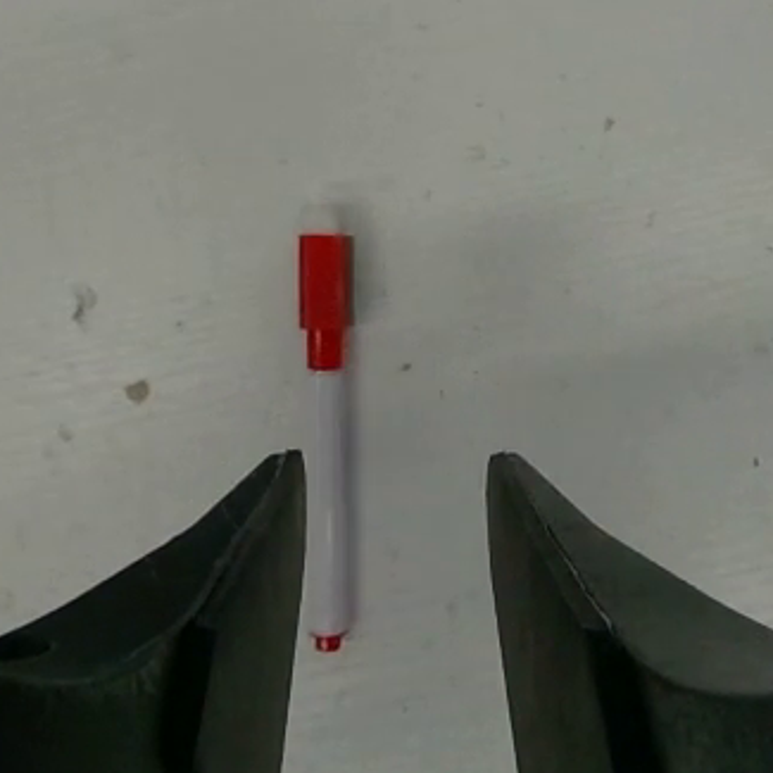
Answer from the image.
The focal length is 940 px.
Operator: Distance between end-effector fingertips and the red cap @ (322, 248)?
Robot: Approx. 8.6 cm.
